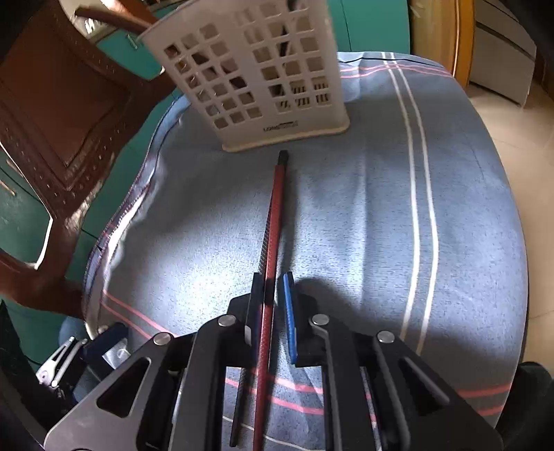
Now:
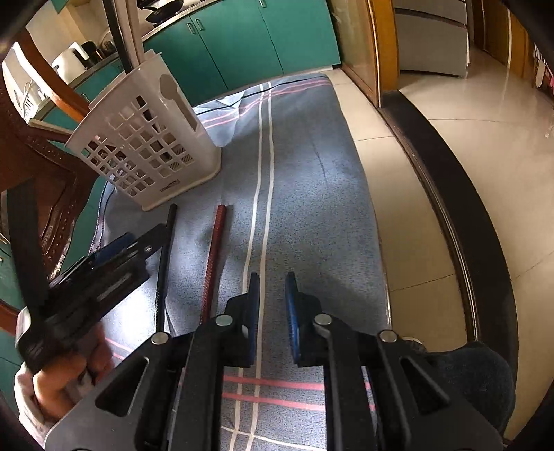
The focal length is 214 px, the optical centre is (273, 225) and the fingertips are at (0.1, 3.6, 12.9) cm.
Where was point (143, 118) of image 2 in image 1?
[291, 25]
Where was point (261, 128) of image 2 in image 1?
[401, 97]
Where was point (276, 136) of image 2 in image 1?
[422, 112]
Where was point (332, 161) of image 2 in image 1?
[488, 162]
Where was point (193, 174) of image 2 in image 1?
[319, 120]
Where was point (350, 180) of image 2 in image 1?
[505, 188]
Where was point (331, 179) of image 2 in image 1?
[490, 181]
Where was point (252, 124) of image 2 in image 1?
[386, 89]
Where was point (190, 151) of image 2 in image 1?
[331, 90]
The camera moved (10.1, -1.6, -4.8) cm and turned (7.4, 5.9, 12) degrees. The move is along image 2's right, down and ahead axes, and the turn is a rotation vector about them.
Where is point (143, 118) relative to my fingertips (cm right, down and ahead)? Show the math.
In image 1: (291, 25)
Lens distortion: too large to triangulate
Depth by eye ≈ 15.9 cm
Right of the camera ≈ -12.6 cm
Down from the camera ≈ -10.3 cm
Offset = (right, down, depth) - fingertips = (-12.6, -10.3, 15.9) - (0.1, 3.6, 12.9) = (-12.7, -13.9, 3.0) cm
Is that point where the fingertips would close? no
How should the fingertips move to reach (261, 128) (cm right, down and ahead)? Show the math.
In image 1: (401, 97)
Lens distortion: too large to triangulate
Depth by eye ≈ 24.1 cm
Right of the camera ≈ -1.5 cm
Down from the camera ≈ -11.8 cm
Offset = (right, down, depth) - fingertips = (-1.5, -11.8, 24.1) - (0.1, 3.6, 12.9) = (-1.6, -15.4, 11.2) cm
Is that point where the fingertips would close? no
